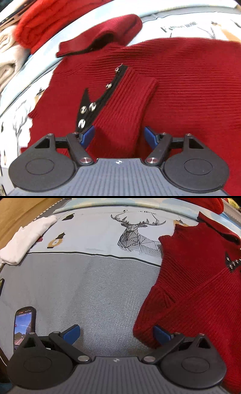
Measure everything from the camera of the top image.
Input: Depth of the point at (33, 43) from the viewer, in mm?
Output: In this image, the depth of the point at (33, 43) is roughly 440 mm.
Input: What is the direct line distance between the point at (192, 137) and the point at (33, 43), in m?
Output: The vector from the point at (192, 137) to the point at (33, 43) has a length of 0.748 m.
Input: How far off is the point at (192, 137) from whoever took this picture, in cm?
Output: From the lens, the point at (192, 137) is about 7.6 cm away.
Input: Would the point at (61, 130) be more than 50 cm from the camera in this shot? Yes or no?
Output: no
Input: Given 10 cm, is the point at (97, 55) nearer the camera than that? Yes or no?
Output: no
